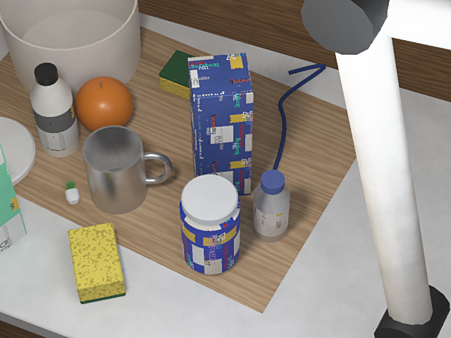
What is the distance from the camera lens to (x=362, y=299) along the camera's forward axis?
1.268m

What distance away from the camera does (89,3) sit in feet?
5.132

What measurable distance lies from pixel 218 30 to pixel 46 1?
43.08 inches

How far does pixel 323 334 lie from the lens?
1.239 metres

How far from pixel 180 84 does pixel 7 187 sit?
0.329m

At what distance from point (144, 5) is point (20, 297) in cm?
151.2

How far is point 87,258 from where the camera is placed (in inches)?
49.53

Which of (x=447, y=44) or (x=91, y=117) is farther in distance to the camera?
(x=91, y=117)

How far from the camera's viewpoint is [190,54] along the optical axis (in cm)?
152.4

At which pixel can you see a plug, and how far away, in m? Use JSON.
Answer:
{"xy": [72, 193], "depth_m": 1.353}

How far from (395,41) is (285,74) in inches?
45.11

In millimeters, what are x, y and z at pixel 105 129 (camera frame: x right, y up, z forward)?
(-159, 52, 1319)

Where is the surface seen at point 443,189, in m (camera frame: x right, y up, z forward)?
(0.299, -0.028, 1.372)

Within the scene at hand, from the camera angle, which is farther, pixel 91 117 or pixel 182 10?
pixel 182 10

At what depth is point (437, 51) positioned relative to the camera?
2.554 meters

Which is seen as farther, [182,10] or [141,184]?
[182,10]

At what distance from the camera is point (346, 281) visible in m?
1.284

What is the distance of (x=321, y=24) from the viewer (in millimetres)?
745
